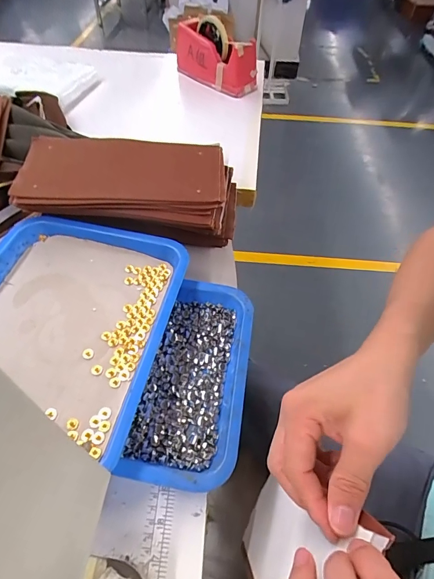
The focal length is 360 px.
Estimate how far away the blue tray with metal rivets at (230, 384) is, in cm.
37.9
